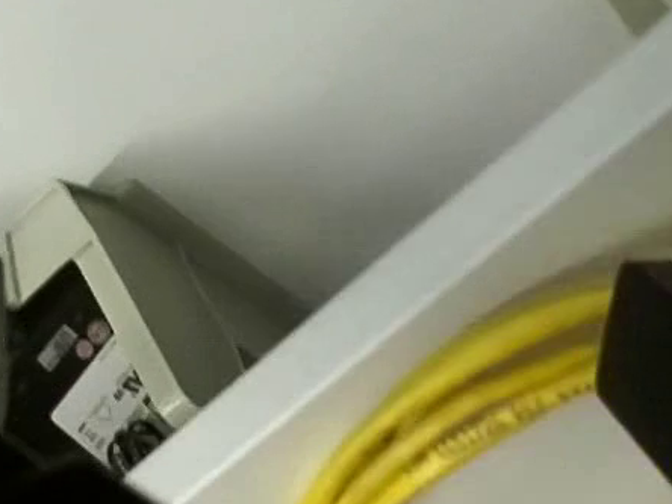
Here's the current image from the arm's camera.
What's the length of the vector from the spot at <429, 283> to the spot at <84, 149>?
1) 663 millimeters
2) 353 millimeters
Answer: 2
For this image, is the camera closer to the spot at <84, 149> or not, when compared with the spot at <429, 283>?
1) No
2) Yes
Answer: 1
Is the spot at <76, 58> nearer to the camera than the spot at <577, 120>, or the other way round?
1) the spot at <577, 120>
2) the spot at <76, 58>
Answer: 1
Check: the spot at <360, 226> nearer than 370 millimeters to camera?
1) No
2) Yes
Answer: 1
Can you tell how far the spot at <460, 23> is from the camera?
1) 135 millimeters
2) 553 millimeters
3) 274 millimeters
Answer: 2
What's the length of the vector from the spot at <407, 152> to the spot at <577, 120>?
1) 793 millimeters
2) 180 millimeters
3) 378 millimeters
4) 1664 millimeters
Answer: 3
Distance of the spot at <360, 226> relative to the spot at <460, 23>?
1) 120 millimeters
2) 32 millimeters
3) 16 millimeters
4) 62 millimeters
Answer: 1
